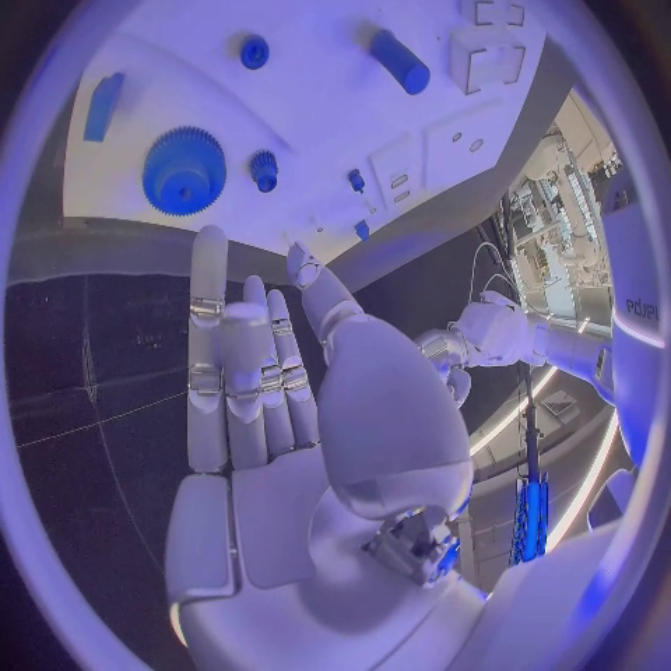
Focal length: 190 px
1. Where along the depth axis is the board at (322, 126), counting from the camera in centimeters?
11.0 centimetres
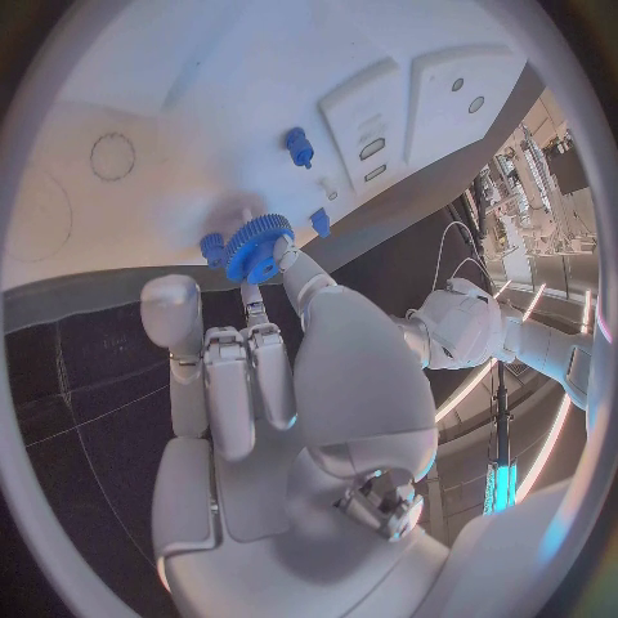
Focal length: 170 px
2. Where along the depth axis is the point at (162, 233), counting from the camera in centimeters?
10.1 centimetres
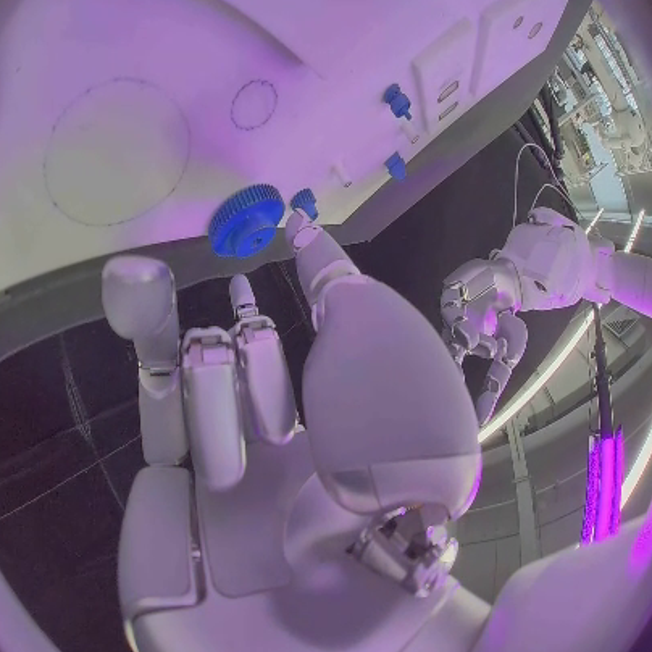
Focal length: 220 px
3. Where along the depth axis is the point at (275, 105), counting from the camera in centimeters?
8.2 centimetres
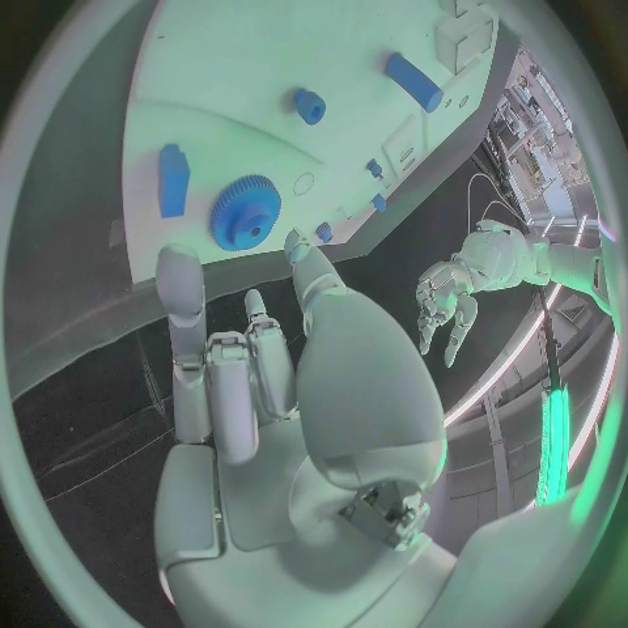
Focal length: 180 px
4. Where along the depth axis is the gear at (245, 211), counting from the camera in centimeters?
11.1 centimetres
